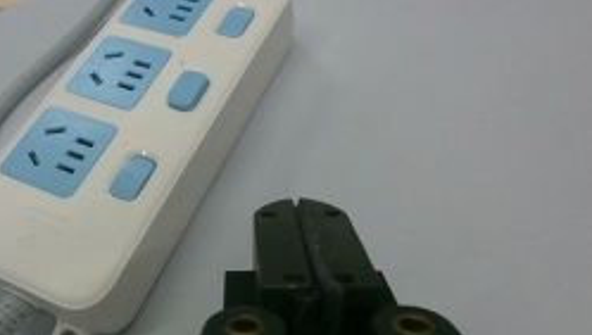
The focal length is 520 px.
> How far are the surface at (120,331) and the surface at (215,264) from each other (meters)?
0.042 m
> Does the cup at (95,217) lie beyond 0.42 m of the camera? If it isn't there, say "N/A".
N/A
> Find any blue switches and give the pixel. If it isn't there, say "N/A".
(134,177)
